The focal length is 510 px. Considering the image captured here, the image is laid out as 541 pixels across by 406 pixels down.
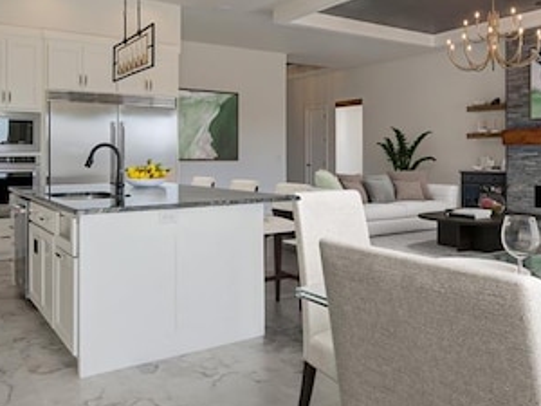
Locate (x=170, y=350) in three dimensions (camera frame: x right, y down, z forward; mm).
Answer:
(-559, 801, 2856)

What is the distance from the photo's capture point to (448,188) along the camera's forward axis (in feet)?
22.9

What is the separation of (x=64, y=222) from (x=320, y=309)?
5.05 ft

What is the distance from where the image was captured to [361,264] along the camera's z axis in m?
0.89

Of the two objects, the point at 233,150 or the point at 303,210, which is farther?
the point at 233,150

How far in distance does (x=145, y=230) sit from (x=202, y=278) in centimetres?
47

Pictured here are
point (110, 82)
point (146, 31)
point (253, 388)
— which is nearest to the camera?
point (253, 388)

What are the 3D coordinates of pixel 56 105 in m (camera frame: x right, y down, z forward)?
(-2.25, -1.03, 5.18)

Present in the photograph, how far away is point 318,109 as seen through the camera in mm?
10829

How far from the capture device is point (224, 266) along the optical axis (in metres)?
3.04

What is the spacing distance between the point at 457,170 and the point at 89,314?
23.3ft

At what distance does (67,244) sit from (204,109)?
5689 millimetres

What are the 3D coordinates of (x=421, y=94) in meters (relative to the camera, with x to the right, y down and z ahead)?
(2.52, -1.86, 8.80)

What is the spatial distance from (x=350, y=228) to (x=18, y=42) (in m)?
4.48

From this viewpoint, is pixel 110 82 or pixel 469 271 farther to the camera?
pixel 110 82

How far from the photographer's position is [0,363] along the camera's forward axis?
2.71 metres

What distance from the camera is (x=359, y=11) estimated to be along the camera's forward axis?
20.9ft

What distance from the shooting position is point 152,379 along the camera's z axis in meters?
2.59

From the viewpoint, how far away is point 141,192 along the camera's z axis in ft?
11.8

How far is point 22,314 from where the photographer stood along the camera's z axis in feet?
11.5

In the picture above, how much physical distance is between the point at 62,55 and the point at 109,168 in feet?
4.32

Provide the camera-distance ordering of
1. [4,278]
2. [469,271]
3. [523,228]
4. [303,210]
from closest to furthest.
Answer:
[469,271]
[523,228]
[303,210]
[4,278]

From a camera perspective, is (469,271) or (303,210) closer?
(469,271)
